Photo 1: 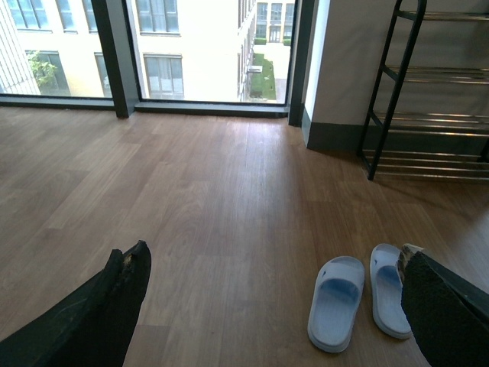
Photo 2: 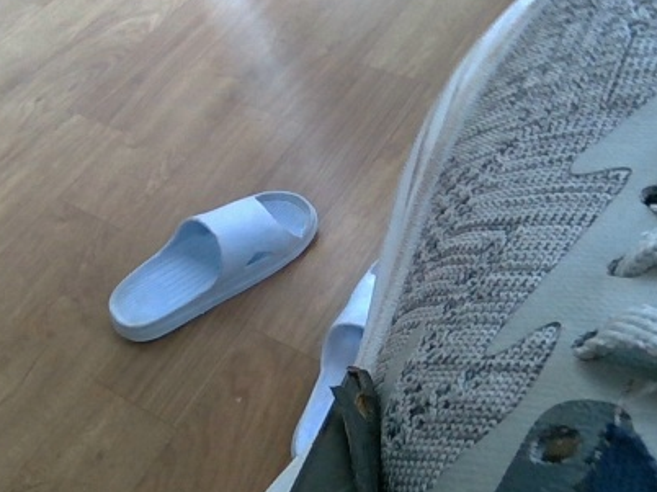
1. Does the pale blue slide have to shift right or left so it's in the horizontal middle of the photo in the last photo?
right
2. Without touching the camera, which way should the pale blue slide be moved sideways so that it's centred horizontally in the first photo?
left
